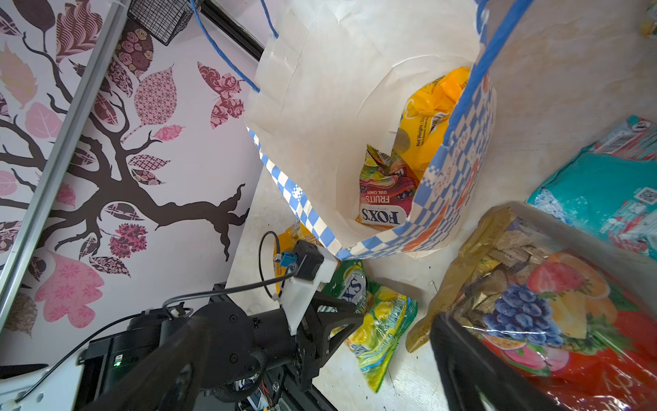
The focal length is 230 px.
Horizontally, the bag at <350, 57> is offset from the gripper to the right.
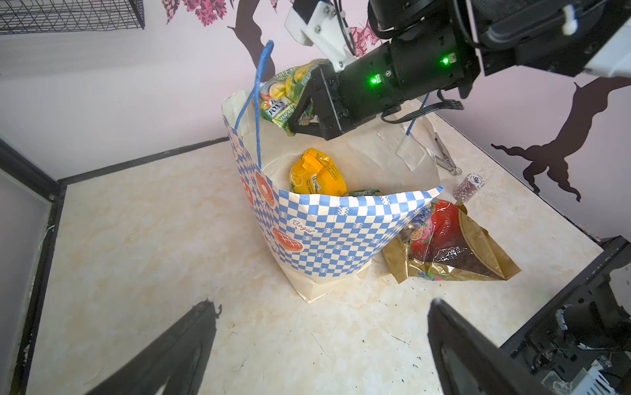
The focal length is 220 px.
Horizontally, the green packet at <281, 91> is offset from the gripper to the left.
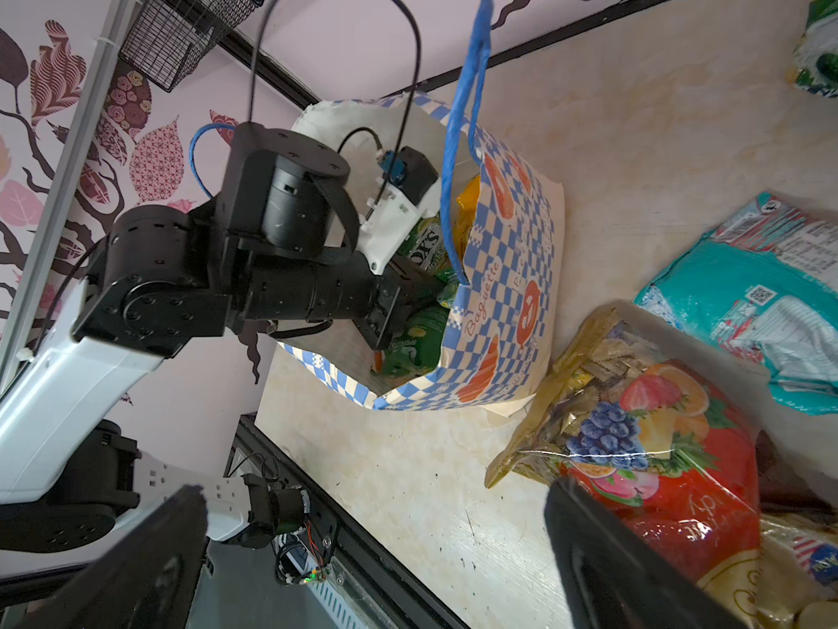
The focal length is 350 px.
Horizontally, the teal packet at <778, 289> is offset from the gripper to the right.
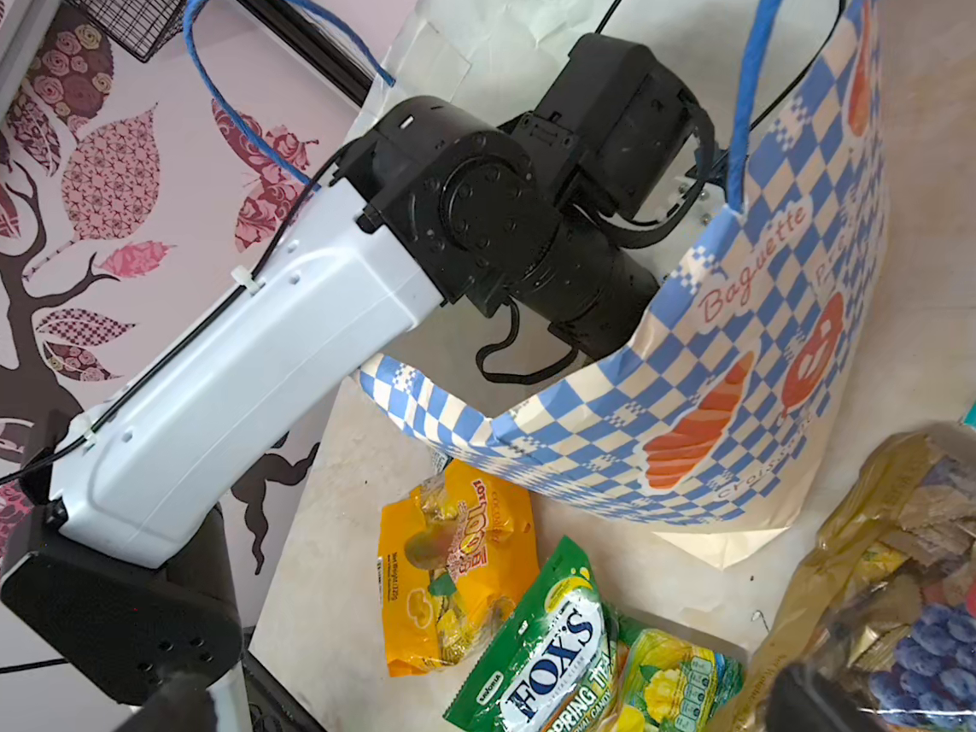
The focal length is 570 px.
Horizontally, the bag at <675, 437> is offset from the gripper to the right.
